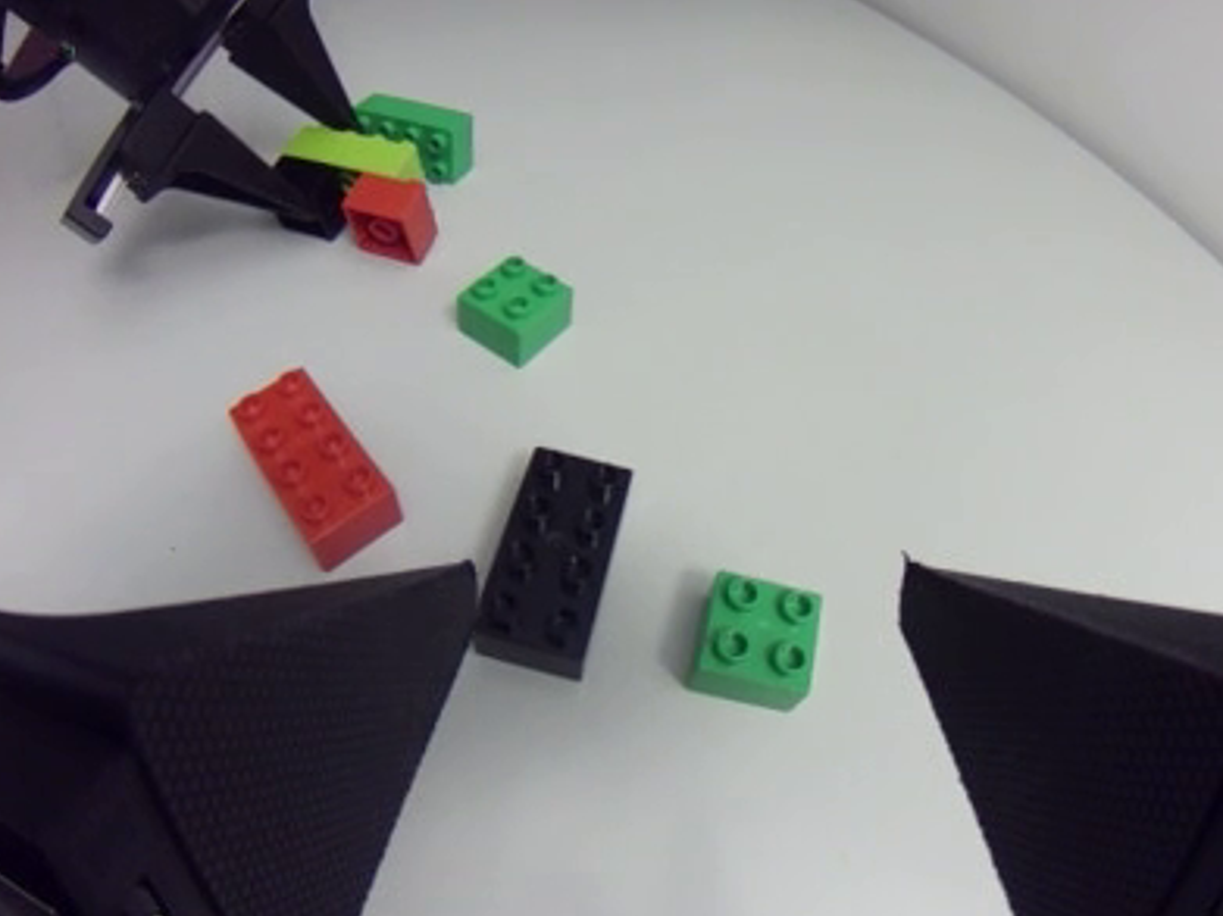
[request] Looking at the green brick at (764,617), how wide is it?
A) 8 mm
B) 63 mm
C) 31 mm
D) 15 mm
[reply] C
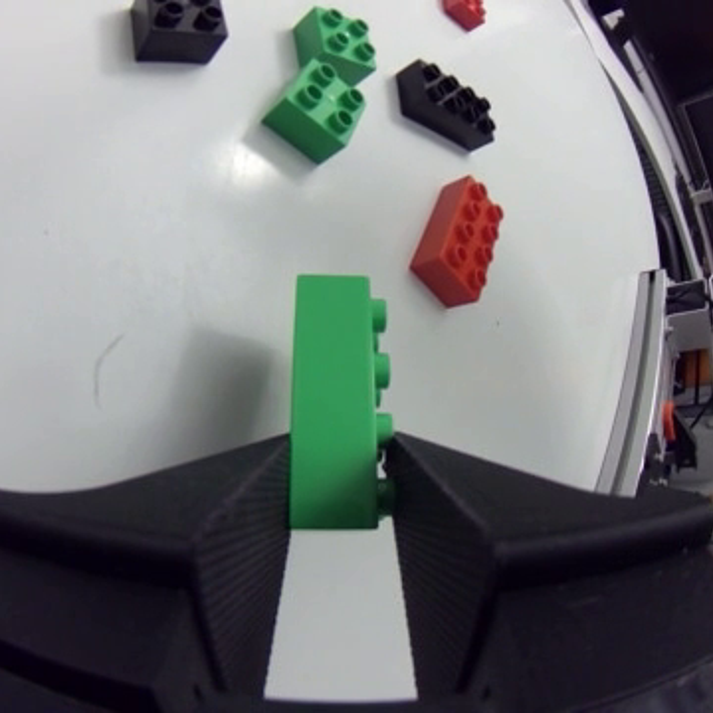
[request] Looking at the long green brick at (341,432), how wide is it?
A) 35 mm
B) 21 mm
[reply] B
